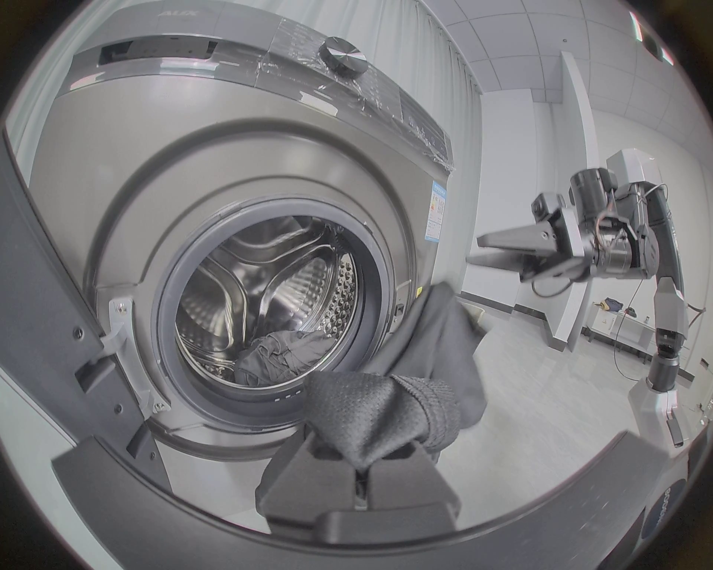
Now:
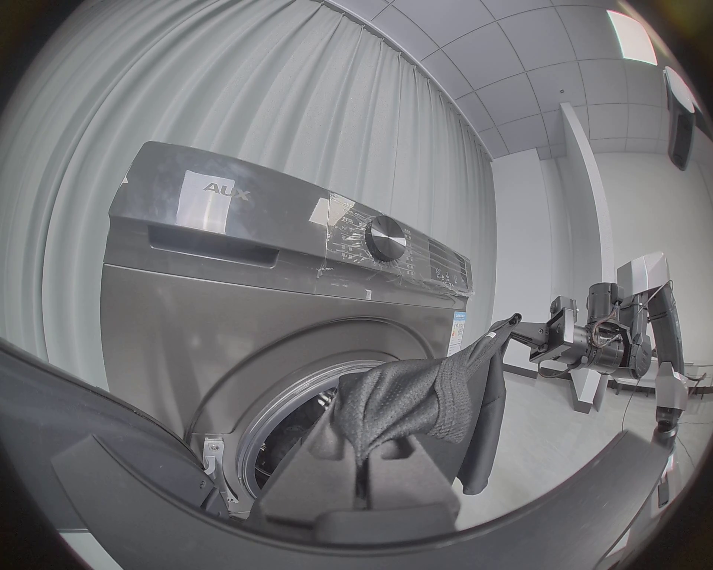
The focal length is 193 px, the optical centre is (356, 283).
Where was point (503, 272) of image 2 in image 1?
[484, 205]
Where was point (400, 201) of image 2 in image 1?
hidden
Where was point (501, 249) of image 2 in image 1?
[484, 181]
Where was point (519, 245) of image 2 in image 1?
[503, 179]
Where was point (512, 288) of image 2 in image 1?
[492, 221]
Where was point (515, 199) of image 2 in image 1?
[503, 133]
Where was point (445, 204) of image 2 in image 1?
hidden
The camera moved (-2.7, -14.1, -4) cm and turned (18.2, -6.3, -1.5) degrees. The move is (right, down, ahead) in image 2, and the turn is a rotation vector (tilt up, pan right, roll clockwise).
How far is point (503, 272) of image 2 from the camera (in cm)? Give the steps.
Match in image 1: (484, 205)
Lens distortion: too large to triangulate
Depth by eye ≈ 202.7 cm
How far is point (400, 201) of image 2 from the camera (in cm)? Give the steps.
Match in image 1: hidden, so can't triangulate
Depth by eye ≈ 106.4 cm
